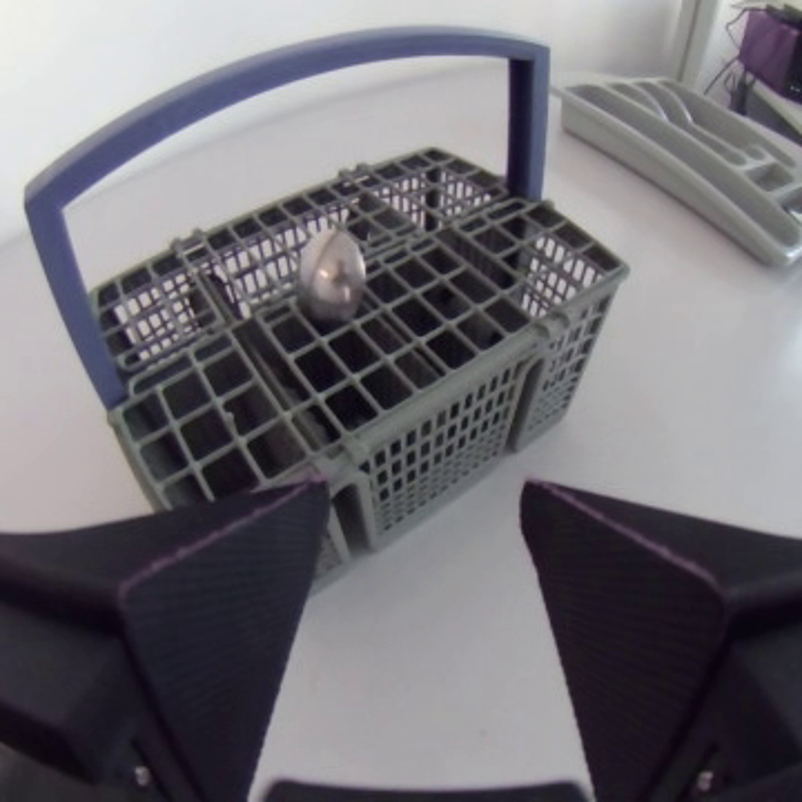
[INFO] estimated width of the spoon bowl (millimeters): 26
